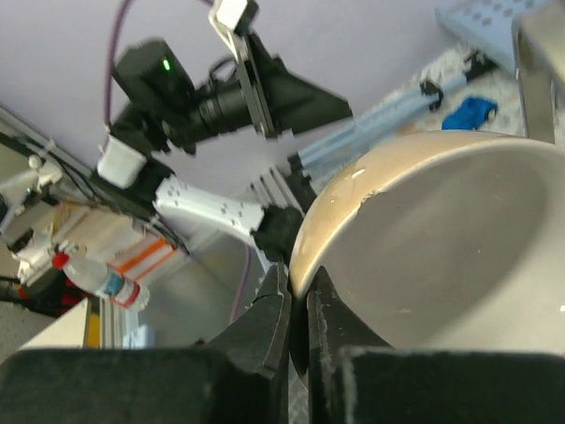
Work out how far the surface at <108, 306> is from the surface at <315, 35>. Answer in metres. It's about 0.819 metres.
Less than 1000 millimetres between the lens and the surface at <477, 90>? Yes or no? yes
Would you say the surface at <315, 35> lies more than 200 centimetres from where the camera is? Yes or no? no
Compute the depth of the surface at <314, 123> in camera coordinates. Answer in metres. Depth: 0.407 metres.
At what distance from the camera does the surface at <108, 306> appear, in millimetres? That's 1047 millimetres.
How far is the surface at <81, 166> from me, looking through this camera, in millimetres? About 838 millimetres from the camera.
